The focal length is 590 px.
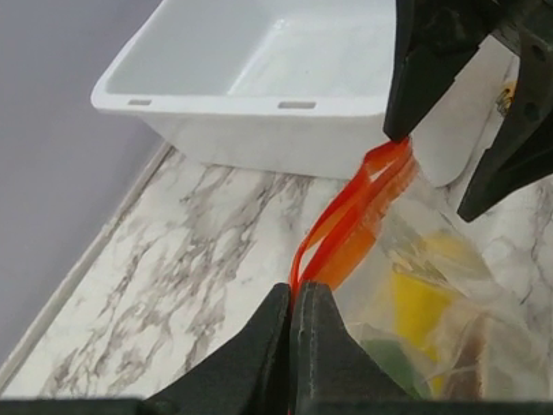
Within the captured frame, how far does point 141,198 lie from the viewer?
779 millimetres

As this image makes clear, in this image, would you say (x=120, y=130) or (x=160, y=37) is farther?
(x=120, y=130)

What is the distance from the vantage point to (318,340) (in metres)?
0.10

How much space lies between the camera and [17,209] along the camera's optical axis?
0.72 m

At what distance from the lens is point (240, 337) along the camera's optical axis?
4.05 inches

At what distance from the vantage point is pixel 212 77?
0.78 metres

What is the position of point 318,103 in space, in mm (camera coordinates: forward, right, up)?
(455, 33, 80)

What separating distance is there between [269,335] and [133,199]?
709 mm

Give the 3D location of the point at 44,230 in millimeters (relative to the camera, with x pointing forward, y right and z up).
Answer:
(749, -283, -28)

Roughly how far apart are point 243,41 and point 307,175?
0.27 metres

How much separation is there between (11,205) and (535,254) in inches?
22.76

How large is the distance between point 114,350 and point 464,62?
48.1cm

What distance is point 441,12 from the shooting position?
0.937 ft

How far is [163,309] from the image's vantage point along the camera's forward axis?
63.6 cm

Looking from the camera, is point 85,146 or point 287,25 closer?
point 85,146

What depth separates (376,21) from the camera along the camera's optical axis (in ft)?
2.39

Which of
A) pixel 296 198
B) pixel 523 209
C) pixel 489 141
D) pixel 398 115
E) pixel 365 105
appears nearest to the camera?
pixel 398 115
